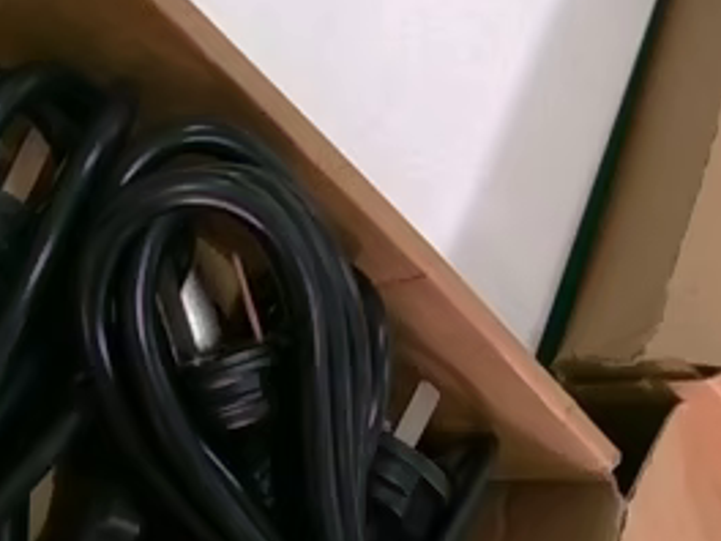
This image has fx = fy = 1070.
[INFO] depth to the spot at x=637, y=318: 312 millimetres
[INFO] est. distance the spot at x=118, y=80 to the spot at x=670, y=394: 180 millimetres
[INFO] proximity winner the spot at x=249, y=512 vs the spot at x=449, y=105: the spot at x=249, y=512
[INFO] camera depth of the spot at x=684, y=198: 327 millimetres
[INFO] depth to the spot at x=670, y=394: 305 millimetres
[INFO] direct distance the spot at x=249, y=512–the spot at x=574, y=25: 247 millimetres
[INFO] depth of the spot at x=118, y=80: 211 millimetres
